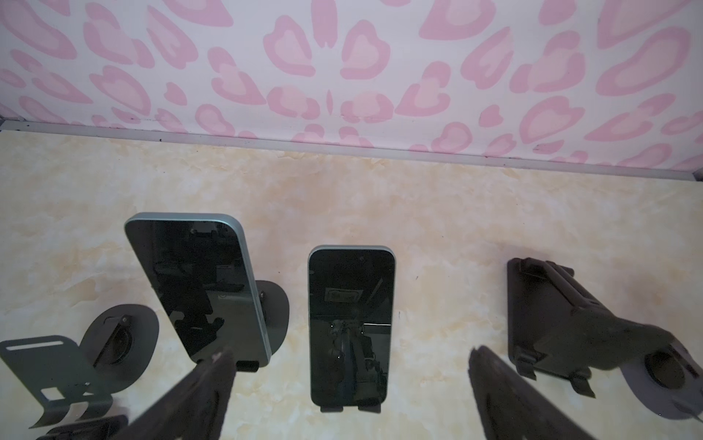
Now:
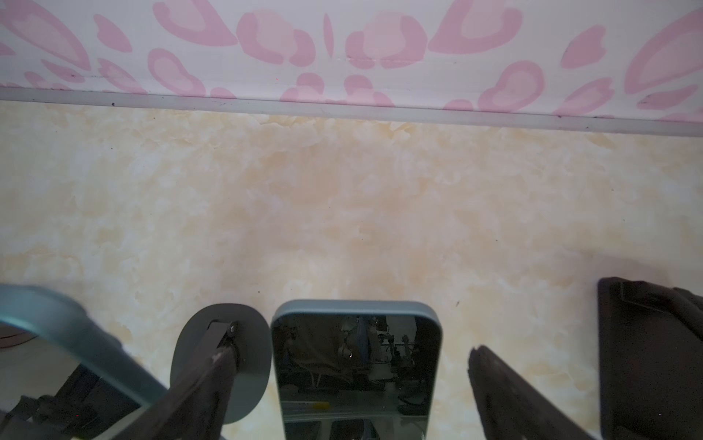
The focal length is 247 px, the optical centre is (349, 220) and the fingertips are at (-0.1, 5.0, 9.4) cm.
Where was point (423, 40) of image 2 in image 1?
[391, 108]
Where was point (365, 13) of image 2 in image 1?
[354, 91]
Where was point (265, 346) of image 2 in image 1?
[284, 307]
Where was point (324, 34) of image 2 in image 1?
[326, 101]
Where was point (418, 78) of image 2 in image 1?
[389, 130]
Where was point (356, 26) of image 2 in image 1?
[348, 98]
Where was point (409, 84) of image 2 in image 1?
[384, 133]
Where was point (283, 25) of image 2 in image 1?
[300, 95]
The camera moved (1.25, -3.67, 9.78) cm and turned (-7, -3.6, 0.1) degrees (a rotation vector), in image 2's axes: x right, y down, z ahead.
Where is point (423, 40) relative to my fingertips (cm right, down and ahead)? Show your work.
Match in image 1: (391, 108)
Lens distortion: small
With the camera's turn undone = (391, 108) rotated by (7, 3.6, -0.1) degrees = (410, 67)
Parallax in y = 67 − 40 = 27 px
Pixels from centre = 67 − 220 = -153 px
Depth = (focal length × move down − pixels from centre × move ahead) ÷ parallax = (247 × (-3.67) − (-153) × 9.78) ÷ 27 = (-906.49 − (-1496.34)) ÷ 27 = 589.85 ÷ 27 = 21.8 cm
Right of the camera ≈ 6.5 cm
Down from the camera ≈ -14.9 cm
From the fingertips = (right, down, depth) − fingertips = (6.5, -14.9, 21.8) − (-0.1, 5.0, 9.4) = (6.6, -19.9, 12.4) cm
Between the fingers? no
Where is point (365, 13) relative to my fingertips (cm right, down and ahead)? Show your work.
Match in image 1: (354, 91)
Lens distortion: small
With the camera's turn undone = (354, 91) rotated by (7, 3.6, -0.1) degrees = (370, 49)
Parallax in y = 49 − 13 = 36 px
Pixels from centre = 49 − 220 = -171 px
Depth = (focal length × move down − pixels from centre × move ahead) ÷ parallax = (247 × (-3.67) − (-171) × 9.78) ÷ 36 = (-906.49 − (-1672.38)) ÷ 36 = 765.89 ÷ 36 = 21.3 cm
Right of the camera ≈ 1.4 cm
Down from the camera ≈ -16.8 cm
From the fingertips = (right, down, depth) − fingertips = (1.4, -16.8, 21.3) − (-0.1, 5.0, 9.4) = (1.5, -21.8, 11.9) cm
Between the fingers? no
